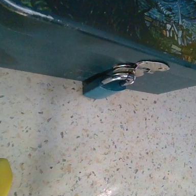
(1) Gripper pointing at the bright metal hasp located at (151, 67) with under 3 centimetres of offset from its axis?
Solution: no
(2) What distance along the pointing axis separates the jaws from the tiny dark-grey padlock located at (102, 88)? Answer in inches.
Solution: around 2.3 inches
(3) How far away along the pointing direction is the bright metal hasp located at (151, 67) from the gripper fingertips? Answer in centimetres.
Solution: around 4.3 centimetres
